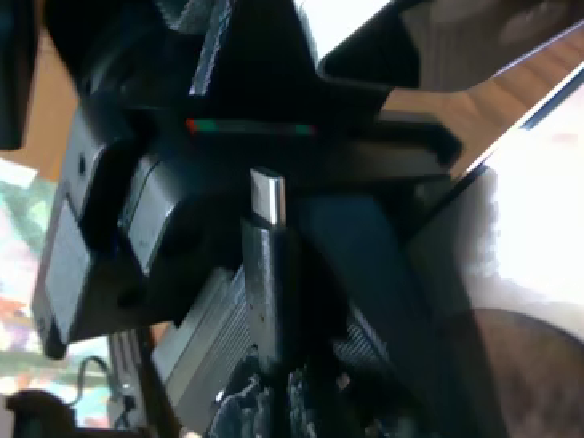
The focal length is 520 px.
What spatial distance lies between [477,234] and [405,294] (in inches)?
0.63

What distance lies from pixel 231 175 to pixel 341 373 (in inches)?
1.48

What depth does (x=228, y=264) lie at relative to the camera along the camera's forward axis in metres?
0.099

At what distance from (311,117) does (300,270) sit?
0.038 meters

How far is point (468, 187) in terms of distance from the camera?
0.087 metres

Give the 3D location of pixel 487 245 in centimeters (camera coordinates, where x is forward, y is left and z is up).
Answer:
(8.6, -3.2, -0.4)

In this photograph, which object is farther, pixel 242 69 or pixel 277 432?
pixel 242 69

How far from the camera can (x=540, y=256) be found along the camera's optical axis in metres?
0.080

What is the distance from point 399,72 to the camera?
8.5 cm

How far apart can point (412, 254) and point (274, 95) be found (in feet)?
0.132

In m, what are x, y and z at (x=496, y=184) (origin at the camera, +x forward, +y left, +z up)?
(0.083, -0.032, 0.005)

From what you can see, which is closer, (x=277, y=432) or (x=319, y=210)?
(x=277, y=432)

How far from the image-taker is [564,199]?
7.6cm

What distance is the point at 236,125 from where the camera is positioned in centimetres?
9.9

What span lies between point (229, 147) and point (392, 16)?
1.42 inches

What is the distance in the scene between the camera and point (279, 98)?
101 mm

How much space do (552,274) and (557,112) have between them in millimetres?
24

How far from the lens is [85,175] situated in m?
0.081

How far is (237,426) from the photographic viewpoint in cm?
7.1

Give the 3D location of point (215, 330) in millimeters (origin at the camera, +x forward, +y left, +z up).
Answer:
(106, 16, -23)
